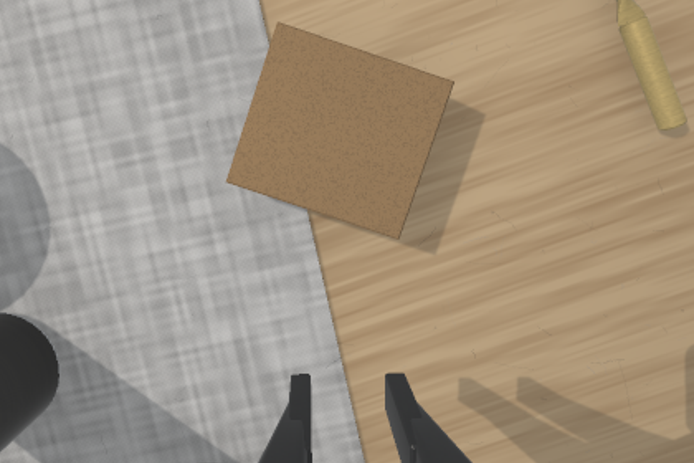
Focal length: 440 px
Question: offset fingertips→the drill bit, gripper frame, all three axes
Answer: Right by 12.3 cm, up by 12.0 cm, forward by 7.5 cm.

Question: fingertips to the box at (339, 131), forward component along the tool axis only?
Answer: 5.8 cm.

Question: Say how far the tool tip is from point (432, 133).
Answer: 9.8 cm.

